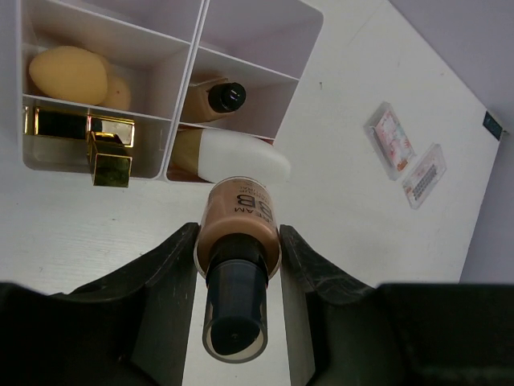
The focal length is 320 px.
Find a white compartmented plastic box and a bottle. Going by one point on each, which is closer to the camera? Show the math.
White compartmented plastic box: at (165, 44), depth ≈ 21.3 cm
Bottle: at (211, 100), depth ≈ 26.1 cm
Comparison: 21.3 < 26.1
Closer: white compartmented plastic box
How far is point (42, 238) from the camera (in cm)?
27.9
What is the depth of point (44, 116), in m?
0.243
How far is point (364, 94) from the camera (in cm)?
46.9
